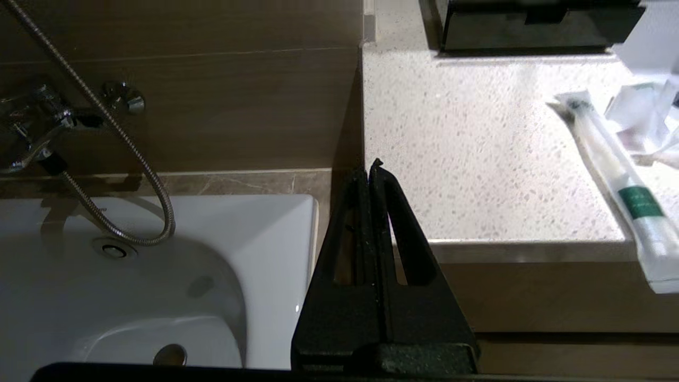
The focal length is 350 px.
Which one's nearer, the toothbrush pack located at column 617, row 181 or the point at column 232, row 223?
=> toothbrush pack located at column 617, row 181
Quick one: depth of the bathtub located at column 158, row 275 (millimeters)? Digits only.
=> 574
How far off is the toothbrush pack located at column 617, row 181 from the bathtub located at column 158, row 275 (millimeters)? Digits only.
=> 623
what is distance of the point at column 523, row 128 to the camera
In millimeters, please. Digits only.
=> 353
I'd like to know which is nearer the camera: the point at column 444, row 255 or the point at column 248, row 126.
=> point at column 444, row 255
